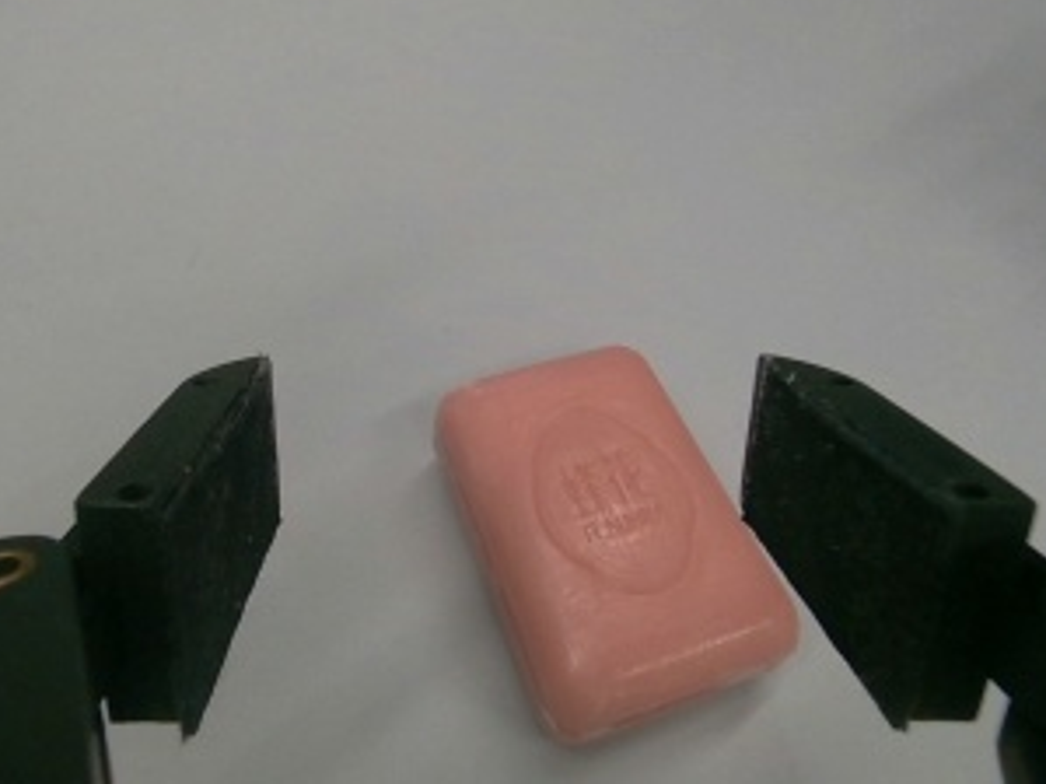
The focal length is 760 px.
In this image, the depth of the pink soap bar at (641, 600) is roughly 14.3 cm.
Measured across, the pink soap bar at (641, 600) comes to 5.1 cm.
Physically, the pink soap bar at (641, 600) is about 7.3 cm in length.
